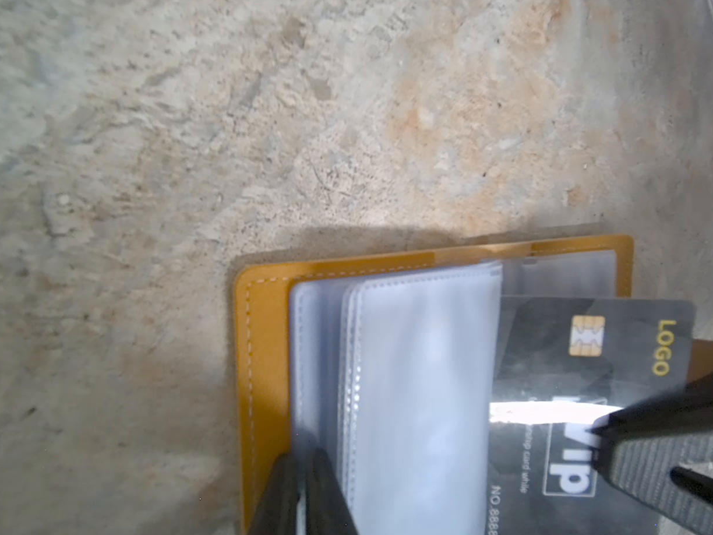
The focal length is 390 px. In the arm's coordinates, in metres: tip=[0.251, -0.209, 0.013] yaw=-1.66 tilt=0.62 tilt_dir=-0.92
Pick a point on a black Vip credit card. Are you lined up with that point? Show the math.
Black Vip credit card: pixel (578, 361)
Spot straight below the gripper: (300, 460)
Gap right in the picture ≈ 0.083 m
Gap up in the picture ≈ 0.015 m
Picture right, in the arm's axes = (cos(yaw), sin(yaw)) = (cos(-1.66), sin(-1.66)) = (-0.089, -0.996)
Picture up, in the arm's axes = (-sin(yaw), cos(yaw)) = (0.996, -0.089)
Move = gap right × picture right + gap up × picture up = 0.083 × (-0.089, -0.996) + 0.015 × (0.996, -0.089) = (0.008, -0.084) m
Goal = tip + move = (0.251, -0.209) + (0.008, -0.084) = (0.259, -0.293) m
Distance to move = √(0.008² + (-0.084)²) = 0.084 m
Lined up (within 0.02 m)? 0.084 ≥ 0.02, so no
